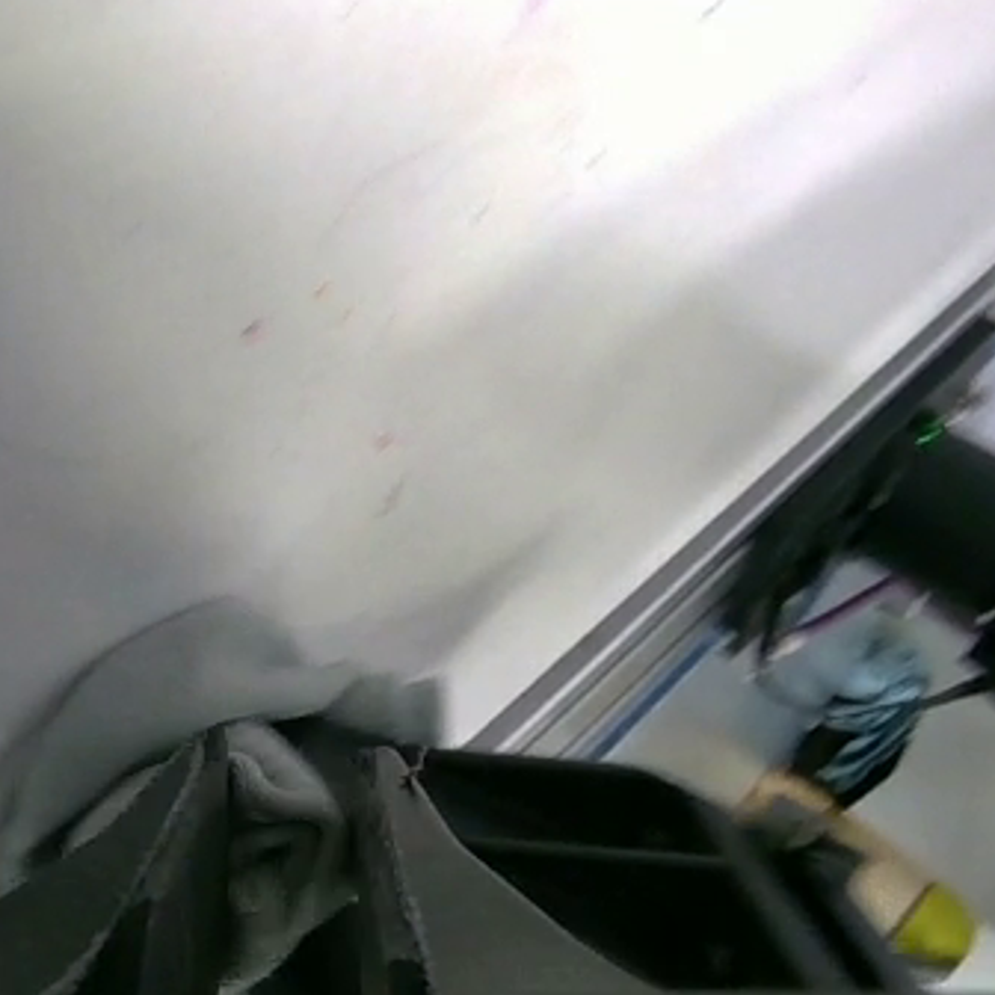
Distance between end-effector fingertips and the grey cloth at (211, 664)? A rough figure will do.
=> 3 cm
